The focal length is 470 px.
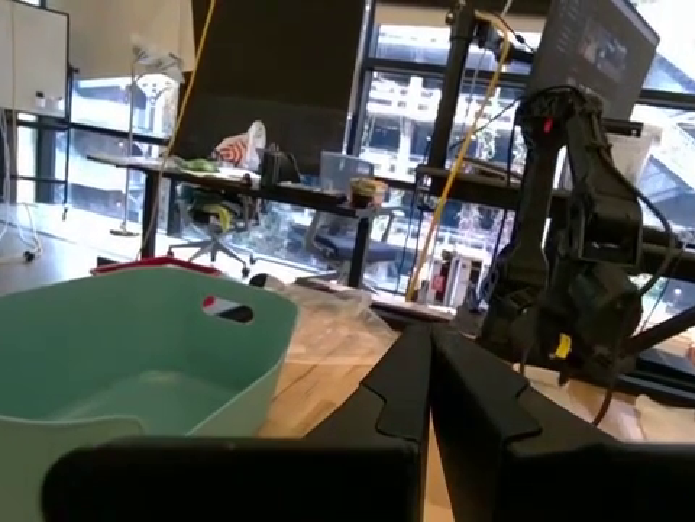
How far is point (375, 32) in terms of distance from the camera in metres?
3.434

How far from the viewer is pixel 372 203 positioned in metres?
2.385

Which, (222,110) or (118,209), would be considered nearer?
(222,110)

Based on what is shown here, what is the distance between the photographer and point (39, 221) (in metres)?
4.086

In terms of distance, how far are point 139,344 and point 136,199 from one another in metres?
4.030

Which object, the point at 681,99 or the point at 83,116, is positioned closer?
the point at 681,99

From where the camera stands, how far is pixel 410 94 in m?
3.407

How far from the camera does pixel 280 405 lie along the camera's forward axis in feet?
1.702

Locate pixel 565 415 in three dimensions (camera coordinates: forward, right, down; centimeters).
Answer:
(6.1, 3.0, 2.1)

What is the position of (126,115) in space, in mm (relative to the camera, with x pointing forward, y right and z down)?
(4069, -1863, -1231)

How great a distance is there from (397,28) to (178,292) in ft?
11.086

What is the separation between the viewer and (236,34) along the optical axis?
3690 mm

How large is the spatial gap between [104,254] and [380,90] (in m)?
2.375

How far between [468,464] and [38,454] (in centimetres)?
24.7

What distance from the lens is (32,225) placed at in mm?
3961

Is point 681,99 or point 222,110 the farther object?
point 222,110

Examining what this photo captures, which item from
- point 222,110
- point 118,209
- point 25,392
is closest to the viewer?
point 25,392

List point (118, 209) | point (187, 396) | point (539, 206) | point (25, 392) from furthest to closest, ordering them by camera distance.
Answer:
1. point (118, 209)
2. point (539, 206)
3. point (187, 396)
4. point (25, 392)

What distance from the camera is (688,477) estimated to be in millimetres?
32

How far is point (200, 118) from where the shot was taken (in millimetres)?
3898

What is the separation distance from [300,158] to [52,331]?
11.242 ft

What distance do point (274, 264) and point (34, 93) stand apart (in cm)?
239.9

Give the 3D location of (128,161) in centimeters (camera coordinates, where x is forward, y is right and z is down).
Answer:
(264.3, -120.2, -54.4)
